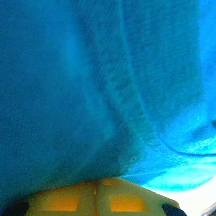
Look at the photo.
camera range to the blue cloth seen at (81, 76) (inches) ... 2.3
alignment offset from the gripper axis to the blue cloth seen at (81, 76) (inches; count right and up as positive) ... -0.1, 2.1
